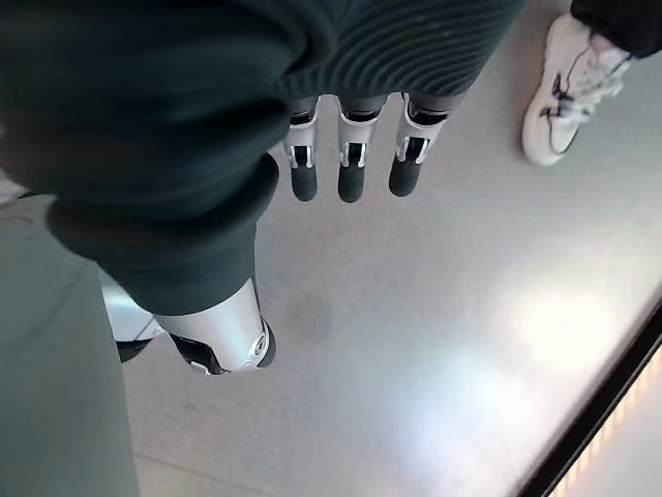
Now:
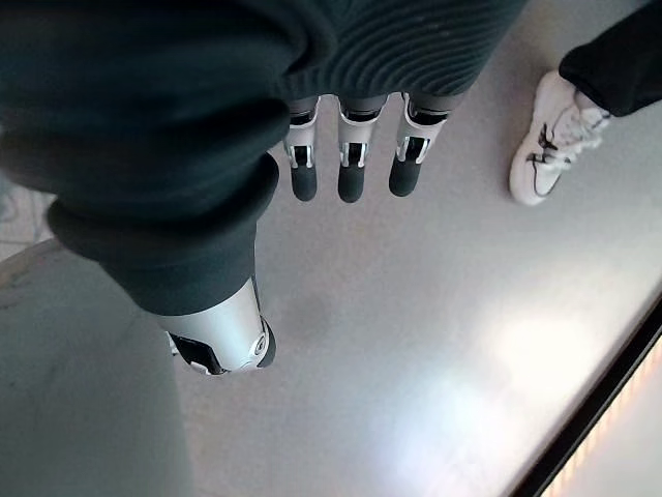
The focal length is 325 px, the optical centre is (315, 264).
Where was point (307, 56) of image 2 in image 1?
on the gripper
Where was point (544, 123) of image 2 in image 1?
[558, 73]
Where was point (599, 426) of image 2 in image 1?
[628, 397]
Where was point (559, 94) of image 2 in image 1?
[572, 39]
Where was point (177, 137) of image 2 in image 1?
on the gripper
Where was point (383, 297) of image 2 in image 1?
[390, 275]
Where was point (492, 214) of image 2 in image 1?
[505, 179]
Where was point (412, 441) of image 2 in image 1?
[429, 422]
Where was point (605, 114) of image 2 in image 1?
[626, 56]
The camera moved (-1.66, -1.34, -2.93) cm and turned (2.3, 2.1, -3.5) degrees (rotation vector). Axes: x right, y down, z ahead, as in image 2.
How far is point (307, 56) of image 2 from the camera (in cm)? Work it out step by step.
In image 1: it moves with the camera, so can't triangulate
Depth ≈ 6.5 cm
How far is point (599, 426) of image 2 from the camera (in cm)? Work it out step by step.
In image 1: (628, 397)
Lens distortion: small
Corrected for the turn = (628, 397) rotated by (-2.3, -2.1, 3.5) degrees = (602, 426)
Disparity in x = 602 − 599 = 3 px, too small to triangulate
Depth ≈ 76.7 cm
